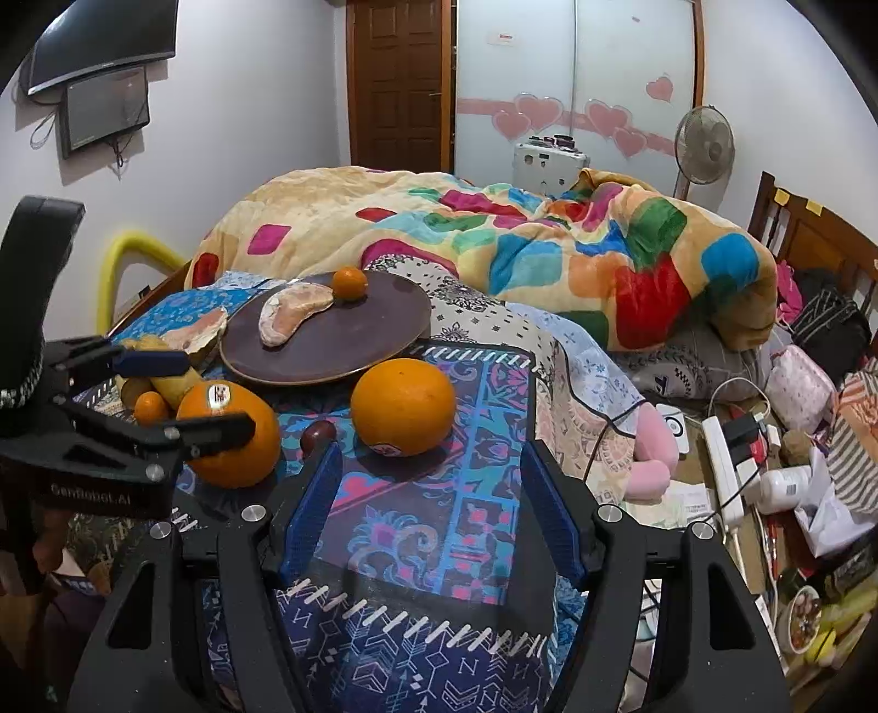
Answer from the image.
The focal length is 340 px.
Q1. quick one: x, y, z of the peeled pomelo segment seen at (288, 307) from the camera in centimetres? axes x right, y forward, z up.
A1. -13.3, 29.8, 5.3

